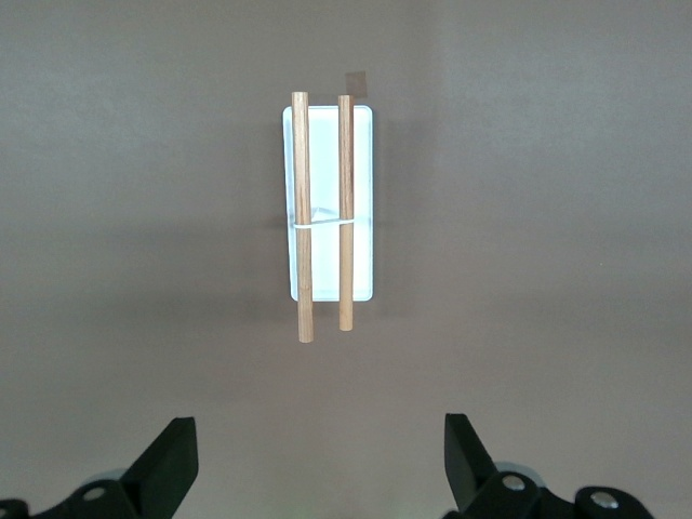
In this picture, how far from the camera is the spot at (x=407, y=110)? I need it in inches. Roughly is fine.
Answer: That's 20 in.
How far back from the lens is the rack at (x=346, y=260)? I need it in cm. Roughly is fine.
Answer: 43 cm.
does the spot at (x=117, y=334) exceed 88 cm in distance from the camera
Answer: no
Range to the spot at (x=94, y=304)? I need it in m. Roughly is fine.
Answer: Looks like 0.56 m.
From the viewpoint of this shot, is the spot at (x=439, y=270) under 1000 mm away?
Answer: yes
